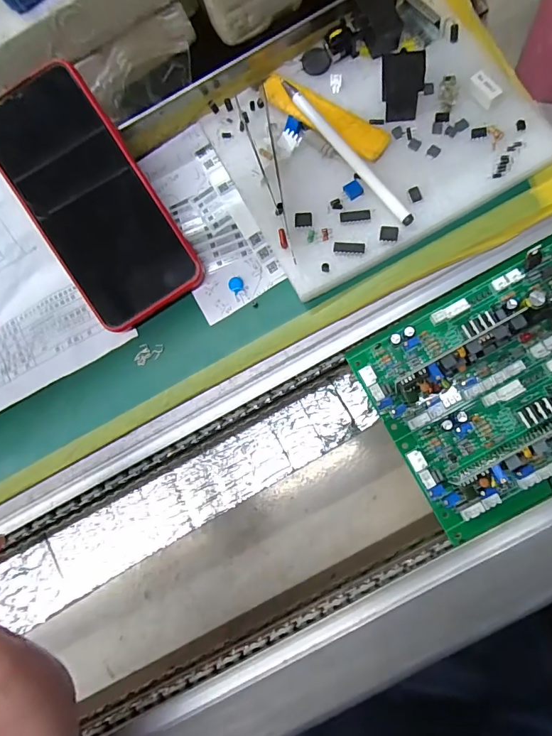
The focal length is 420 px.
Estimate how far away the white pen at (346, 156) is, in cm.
26.7
